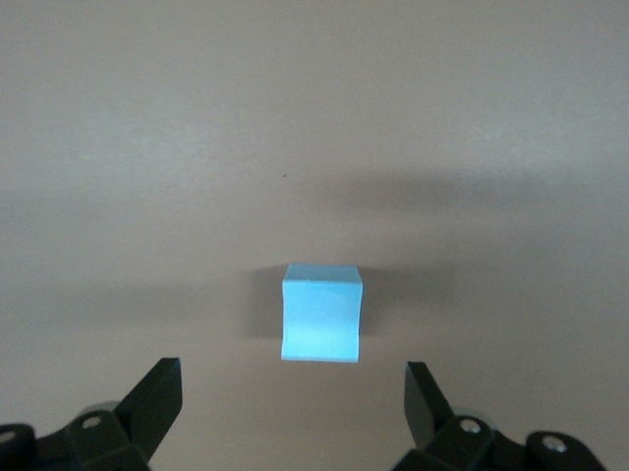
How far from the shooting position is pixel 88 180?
31.4cm

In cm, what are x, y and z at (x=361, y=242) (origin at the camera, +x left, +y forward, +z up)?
(-3.8, 33.0, -0.3)

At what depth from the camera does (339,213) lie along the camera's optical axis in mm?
325

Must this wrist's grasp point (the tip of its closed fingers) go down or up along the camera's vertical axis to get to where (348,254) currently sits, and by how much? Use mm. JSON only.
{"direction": "up", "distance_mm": 49}

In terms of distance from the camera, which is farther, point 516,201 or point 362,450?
point 362,450

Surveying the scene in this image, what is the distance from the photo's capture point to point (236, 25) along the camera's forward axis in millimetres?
299

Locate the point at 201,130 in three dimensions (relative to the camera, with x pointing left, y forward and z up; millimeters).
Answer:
(95, 311, 89)

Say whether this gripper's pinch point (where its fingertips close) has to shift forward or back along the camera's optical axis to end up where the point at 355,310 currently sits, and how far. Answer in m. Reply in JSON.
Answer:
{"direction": "forward", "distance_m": 0.117}

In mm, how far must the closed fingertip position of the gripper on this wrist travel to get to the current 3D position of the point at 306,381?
196

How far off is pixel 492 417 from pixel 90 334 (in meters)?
0.378

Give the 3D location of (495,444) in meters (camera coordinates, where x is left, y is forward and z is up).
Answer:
(-0.048, 0.102, -0.055)

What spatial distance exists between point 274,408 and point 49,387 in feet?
0.671

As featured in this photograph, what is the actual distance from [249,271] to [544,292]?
0.266m

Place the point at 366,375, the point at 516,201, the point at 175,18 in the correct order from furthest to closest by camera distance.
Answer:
the point at 366,375 → the point at 516,201 → the point at 175,18

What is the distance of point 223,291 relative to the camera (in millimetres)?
333

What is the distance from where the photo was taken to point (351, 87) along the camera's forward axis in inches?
12.16

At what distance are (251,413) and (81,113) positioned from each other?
29.8cm

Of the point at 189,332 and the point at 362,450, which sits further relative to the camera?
the point at 362,450

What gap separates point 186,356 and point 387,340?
7.17 inches

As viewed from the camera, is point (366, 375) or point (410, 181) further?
point (366, 375)

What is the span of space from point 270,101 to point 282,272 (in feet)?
0.469

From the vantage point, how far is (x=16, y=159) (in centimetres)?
31.0

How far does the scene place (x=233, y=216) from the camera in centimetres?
32.3

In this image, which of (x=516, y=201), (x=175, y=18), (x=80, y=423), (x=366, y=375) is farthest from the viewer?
(x=366, y=375)

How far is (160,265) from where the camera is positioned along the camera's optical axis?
327 mm

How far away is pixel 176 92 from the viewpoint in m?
0.305

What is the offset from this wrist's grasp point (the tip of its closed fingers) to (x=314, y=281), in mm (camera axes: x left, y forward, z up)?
(-8, 113, 32)
